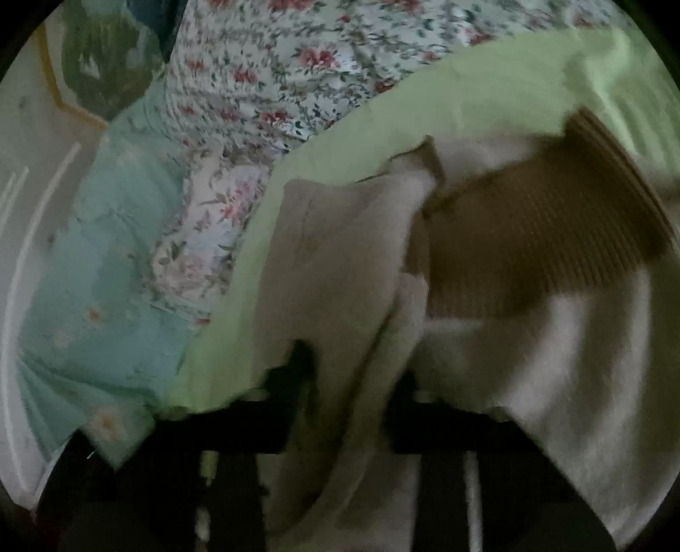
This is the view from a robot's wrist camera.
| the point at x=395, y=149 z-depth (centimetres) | 22.1 |
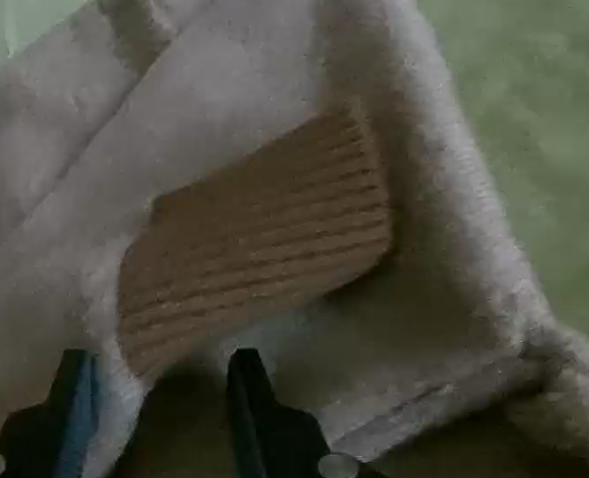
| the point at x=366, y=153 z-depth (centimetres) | 12.6 |
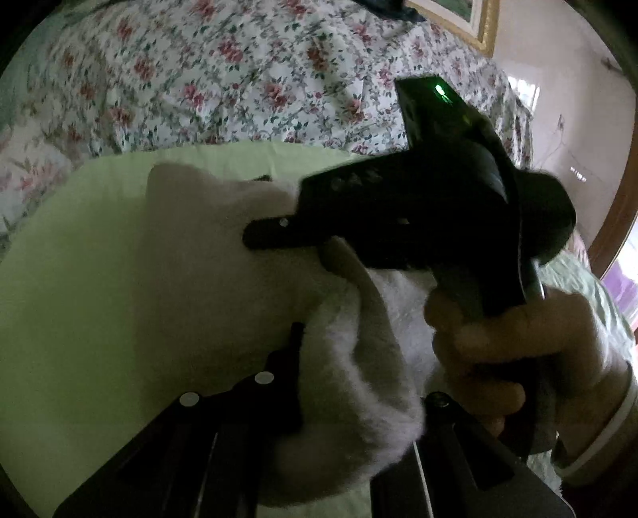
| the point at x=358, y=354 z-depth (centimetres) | 8.8 |
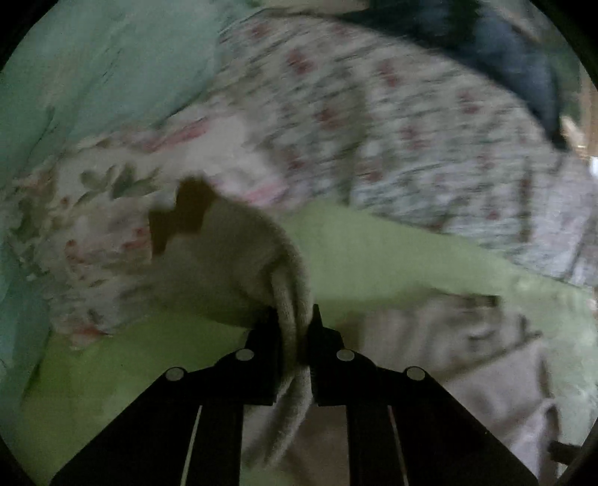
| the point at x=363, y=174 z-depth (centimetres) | 39.2 |
